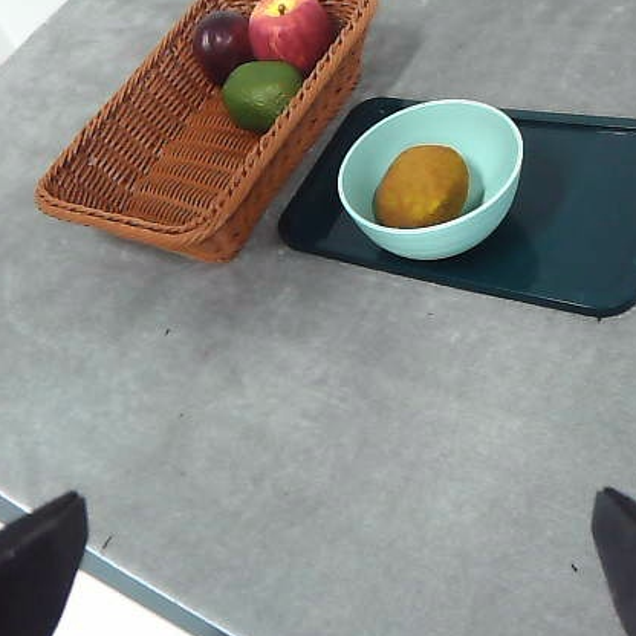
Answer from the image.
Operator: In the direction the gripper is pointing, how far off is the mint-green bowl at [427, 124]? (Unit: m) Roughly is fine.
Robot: about 0.40 m
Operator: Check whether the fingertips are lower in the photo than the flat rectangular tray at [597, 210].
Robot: yes
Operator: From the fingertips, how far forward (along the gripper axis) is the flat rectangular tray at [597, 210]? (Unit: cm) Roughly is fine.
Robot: about 35 cm
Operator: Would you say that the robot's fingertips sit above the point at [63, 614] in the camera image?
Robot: yes
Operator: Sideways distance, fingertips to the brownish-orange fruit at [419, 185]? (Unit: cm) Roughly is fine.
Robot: right: 5 cm
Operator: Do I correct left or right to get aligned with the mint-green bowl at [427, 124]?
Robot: right
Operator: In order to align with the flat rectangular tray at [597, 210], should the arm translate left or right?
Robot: right
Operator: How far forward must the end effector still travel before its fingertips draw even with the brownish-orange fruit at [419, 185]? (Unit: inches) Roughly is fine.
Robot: about 14 in
